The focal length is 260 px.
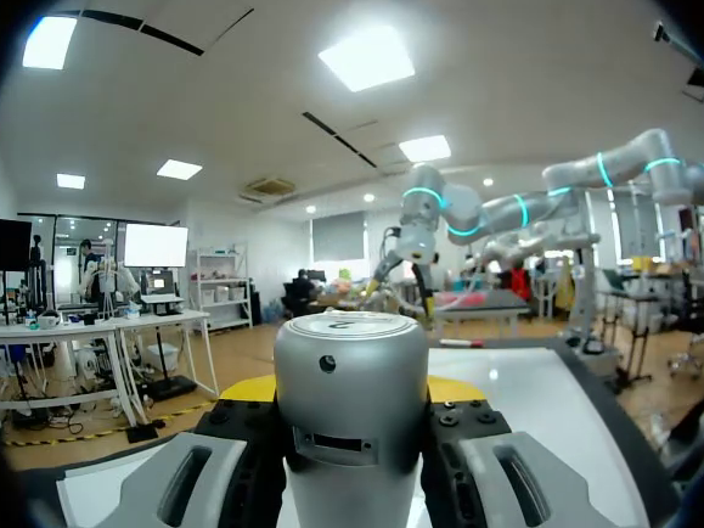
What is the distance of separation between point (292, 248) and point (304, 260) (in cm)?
46.3

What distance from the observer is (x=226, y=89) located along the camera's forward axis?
1718 millimetres

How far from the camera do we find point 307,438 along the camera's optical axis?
0.234 feet

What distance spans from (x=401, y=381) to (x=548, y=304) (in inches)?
202.97

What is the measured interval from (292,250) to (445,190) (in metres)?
5.92

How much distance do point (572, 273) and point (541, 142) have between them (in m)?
2.20

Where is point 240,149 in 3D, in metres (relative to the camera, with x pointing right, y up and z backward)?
(-1.446, 1.482, -2.866)

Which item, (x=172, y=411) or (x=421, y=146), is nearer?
(x=172, y=411)

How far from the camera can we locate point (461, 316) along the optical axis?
148.4cm

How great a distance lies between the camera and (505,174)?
3.62 metres

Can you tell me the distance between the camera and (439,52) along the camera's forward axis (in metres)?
1.43

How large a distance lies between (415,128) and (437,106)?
1.633 feet

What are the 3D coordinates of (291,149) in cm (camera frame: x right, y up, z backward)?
(-80.3, 151.0, -308.6)

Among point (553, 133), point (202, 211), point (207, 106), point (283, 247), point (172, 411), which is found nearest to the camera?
point (172, 411)

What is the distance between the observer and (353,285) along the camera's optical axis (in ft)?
8.81

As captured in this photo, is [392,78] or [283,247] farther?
[283,247]

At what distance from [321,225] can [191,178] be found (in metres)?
3.30

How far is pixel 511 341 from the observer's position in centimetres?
68.2

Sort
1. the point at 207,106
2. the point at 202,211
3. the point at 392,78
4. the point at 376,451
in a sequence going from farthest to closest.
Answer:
1. the point at 202,211
2. the point at 207,106
3. the point at 392,78
4. the point at 376,451

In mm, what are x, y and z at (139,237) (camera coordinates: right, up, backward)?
(-1769, 222, -1592)

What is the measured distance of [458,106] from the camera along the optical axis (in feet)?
7.04

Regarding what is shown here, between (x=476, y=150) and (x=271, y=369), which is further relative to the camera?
(x=476, y=150)

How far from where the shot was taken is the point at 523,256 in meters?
1.40
